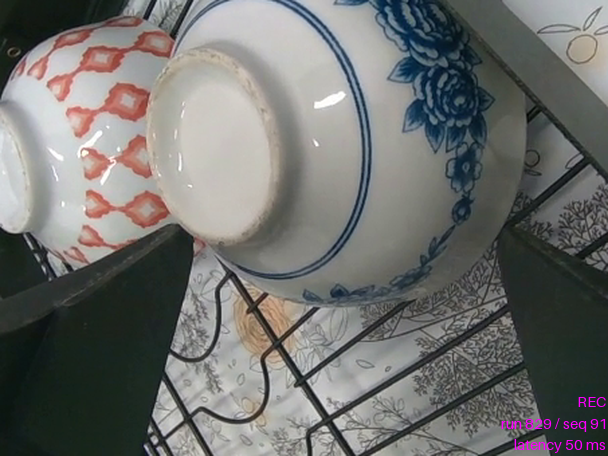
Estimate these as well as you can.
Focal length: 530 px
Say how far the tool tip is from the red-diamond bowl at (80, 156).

10.4cm

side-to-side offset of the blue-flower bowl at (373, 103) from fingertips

0.7cm right

